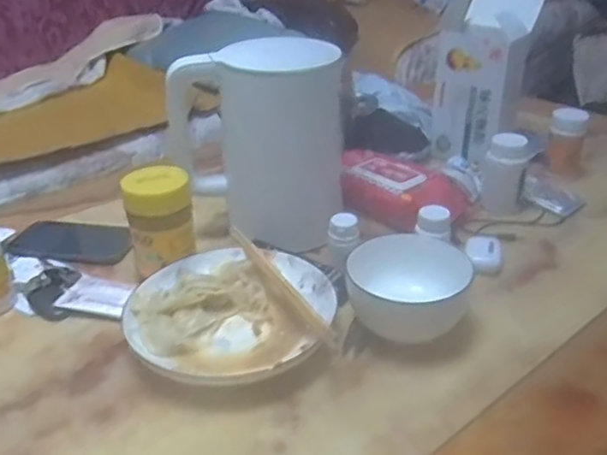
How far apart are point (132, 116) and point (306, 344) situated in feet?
4.199

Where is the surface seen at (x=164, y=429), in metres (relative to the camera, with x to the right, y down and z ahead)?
(-0.119, 0.174, 0.544)

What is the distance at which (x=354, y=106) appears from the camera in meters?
0.964

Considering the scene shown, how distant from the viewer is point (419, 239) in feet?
2.178

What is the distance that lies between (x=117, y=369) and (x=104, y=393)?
0.100 feet

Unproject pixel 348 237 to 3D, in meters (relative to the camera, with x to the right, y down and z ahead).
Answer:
(0.052, 0.011, 0.717)

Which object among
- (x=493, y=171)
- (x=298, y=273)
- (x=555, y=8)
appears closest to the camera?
(x=298, y=273)

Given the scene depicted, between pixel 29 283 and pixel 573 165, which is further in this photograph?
pixel 573 165

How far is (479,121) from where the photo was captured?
3.119ft

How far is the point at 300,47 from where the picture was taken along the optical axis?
73.5 centimetres

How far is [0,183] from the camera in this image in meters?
1.309

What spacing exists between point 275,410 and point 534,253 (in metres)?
0.408

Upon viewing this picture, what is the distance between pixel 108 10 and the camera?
5.941 feet

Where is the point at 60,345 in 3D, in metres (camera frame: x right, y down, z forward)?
(-0.242, 0.118, 0.637)

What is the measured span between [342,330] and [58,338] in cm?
28.8

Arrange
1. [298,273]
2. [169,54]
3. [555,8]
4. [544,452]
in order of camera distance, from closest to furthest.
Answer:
[544,452] < [298,273] < [169,54] < [555,8]

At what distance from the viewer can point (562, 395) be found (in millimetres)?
564

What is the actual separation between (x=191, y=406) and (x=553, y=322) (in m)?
0.385

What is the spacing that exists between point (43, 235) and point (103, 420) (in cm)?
33.8

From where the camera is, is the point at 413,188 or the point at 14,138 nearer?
the point at 413,188

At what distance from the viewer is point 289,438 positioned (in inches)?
20.84

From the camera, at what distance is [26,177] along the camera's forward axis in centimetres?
133.3
